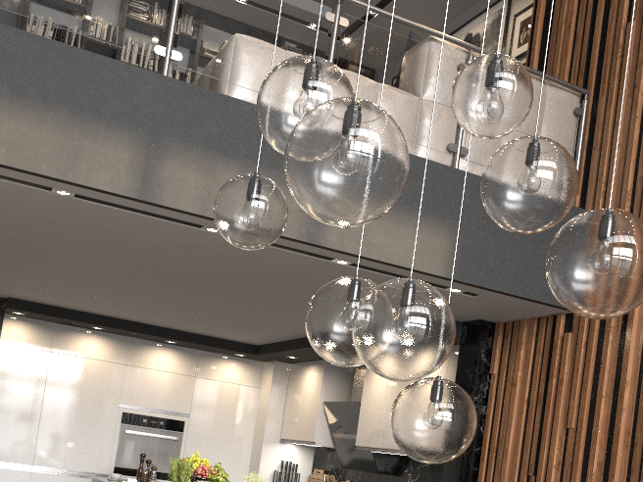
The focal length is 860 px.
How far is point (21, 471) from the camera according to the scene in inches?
313

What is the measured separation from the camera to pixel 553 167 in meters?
2.12

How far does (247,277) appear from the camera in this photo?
545 centimetres

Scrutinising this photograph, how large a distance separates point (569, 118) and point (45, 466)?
18.8 ft

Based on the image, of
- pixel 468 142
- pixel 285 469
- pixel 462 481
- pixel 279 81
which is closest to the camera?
pixel 279 81

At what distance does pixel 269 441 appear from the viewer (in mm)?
8750

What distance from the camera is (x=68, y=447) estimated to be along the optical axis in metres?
8.17

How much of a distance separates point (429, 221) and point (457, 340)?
63.0 inches

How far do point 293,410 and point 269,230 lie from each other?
6744 mm

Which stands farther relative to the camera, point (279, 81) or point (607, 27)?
point (607, 27)

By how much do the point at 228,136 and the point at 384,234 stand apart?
945mm

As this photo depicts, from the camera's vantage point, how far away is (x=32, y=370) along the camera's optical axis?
818 centimetres

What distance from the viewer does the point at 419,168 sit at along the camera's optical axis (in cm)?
474

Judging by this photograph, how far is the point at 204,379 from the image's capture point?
889cm

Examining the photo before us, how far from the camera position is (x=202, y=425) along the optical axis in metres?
8.79

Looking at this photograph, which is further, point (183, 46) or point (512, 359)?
point (512, 359)

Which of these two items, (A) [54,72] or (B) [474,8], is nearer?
(A) [54,72]

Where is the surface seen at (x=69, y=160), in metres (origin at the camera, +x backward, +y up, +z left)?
(-3.95, 0.35, 1.12)

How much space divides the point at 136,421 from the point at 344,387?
2150mm

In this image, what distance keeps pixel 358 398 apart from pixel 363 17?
3.59 m

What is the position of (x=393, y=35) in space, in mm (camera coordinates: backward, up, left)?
(-4901, 1070, -384)

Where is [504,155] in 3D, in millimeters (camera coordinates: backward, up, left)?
(-2167, 201, -443)

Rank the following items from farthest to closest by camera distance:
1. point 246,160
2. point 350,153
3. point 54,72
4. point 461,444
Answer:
point 246,160 > point 54,72 > point 461,444 > point 350,153
